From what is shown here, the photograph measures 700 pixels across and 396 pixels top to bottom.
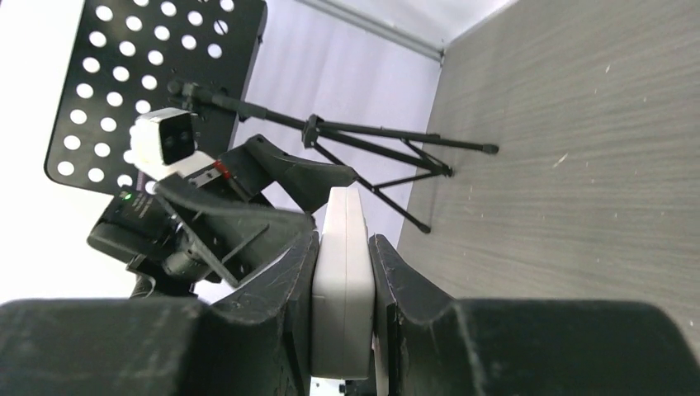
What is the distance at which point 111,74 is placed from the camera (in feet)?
1.872

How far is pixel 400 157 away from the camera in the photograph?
684 millimetres

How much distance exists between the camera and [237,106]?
59.9 cm

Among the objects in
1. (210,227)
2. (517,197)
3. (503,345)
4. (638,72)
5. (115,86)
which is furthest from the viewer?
(115,86)

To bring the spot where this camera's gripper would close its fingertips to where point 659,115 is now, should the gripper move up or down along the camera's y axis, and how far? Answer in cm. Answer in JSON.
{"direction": "up", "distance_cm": 10.5}

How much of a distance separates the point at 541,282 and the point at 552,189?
0.410ft

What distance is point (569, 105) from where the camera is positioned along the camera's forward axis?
48.6 centimetres

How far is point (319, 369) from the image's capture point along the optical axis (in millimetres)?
105

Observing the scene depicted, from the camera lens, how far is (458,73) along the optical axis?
0.810m

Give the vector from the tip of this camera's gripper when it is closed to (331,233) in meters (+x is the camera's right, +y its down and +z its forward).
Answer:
(-0.005, -0.003, -0.009)

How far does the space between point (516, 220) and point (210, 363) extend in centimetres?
54.7

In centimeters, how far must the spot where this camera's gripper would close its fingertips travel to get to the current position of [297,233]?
10.9

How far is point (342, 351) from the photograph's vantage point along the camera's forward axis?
0.102 m

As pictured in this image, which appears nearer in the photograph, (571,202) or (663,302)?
(663,302)

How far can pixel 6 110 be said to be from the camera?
0.699m

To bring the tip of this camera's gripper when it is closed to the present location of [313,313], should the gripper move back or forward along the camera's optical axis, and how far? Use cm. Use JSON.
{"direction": "back", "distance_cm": 4.9}

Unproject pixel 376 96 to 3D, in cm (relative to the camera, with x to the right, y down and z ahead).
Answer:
(6.2, -26.6, 92.7)

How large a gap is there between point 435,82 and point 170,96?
0.636 meters

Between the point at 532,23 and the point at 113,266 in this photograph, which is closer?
the point at 532,23

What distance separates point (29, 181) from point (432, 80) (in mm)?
934

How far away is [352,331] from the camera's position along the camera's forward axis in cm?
10.0

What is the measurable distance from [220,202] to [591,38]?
52.6cm

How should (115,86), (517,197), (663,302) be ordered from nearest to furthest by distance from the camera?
(663,302)
(517,197)
(115,86)

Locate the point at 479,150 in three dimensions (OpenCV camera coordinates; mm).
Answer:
(217, -83, 609)

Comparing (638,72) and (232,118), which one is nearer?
(638,72)

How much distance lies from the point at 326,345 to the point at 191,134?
282mm

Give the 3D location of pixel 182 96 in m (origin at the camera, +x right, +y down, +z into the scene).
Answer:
(-0.282, -0.170, 0.590)
